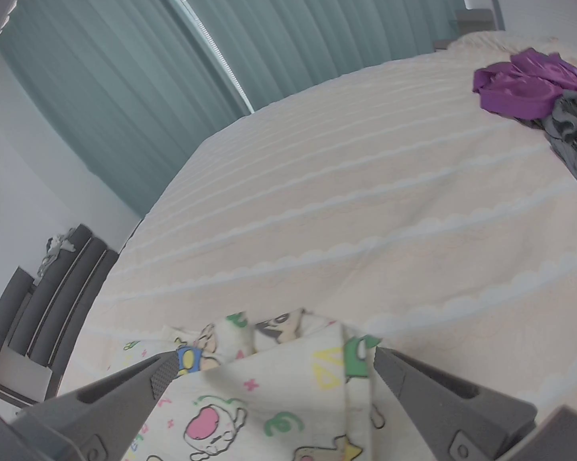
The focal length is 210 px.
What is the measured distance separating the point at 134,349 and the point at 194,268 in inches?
5.44

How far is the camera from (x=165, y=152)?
1.527m

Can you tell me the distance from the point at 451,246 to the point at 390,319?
83 mm

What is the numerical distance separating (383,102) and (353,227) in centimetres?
40.6

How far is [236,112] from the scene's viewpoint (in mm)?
1335

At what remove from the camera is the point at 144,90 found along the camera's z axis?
114.2cm

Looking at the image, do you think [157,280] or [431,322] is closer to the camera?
[431,322]

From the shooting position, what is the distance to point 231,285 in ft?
0.723

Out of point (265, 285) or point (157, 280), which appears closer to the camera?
point (265, 285)

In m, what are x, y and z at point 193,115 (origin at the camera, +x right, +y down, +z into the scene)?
(-0.684, -0.869, 1.336)

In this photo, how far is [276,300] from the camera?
0.183 m

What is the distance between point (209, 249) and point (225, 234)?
3.2 cm

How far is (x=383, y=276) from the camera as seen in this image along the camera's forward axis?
0.519ft

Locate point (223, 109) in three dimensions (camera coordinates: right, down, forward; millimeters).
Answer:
(-443, -867, 1320)

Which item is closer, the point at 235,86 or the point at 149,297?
the point at 149,297

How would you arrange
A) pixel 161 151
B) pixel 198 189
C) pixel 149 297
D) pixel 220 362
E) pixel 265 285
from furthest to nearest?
pixel 161 151
pixel 198 189
pixel 149 297
pixel 265 285
pixel 220 362

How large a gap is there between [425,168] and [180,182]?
74.1cm

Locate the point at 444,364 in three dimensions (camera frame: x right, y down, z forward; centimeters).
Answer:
(10.1, 8.0, 9.6)

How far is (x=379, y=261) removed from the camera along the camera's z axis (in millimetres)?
169

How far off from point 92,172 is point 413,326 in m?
2.506

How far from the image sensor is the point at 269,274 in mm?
209

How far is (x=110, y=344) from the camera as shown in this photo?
0.768ft

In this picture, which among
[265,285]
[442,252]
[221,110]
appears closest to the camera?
[442,252]
